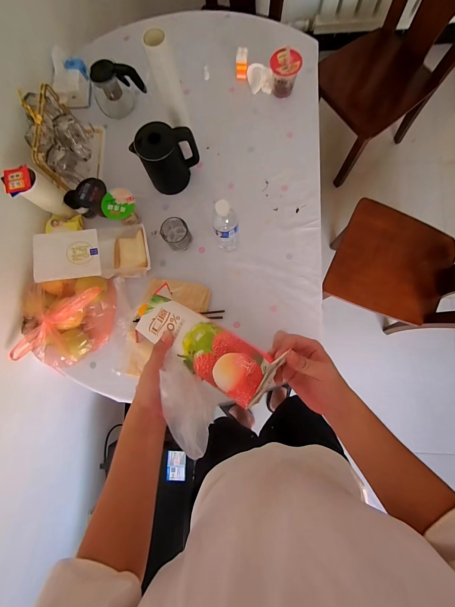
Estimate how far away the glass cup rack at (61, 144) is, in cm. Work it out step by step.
Opposite edges: (51, 86), (51, 180)
Actual span ≈ 27.4 cm
Apparent span = 180 − 86 = 94 px
Focal length ≈ 270 px
Distance = focal length × actual span / apparent span = 270 × 27.4 / 94 = 78.7 cm
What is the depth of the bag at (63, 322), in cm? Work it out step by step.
Opposite edges: (22, 321), (115, 321)
Actual span ≈ 25.4 cm
Apparent span = 115 − 22 = 93 px
Distance = focal length × actual span / apparent span = 270 × 25.4 / 93 = 73.7 cm
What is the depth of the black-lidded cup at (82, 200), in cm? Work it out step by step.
Opposite edges: (64, 195), (105, 195)
Actual span ≈ 12.3 cm
Apparent span = 105 − 64 = 41 px
Distance = focal length × actual span / apparent span = 270 × 12.3 / 41 = 81.0 cm
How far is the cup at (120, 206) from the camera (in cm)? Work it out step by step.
Opposite edges: (100, 206), (136, 206)
Actual span ≈ 10.4 cm
Apparent span = 136 − 100 = 36 px
Distance = focal length × actual span / apparent span = 270 × 10.4 / 36 = 78.0 cm
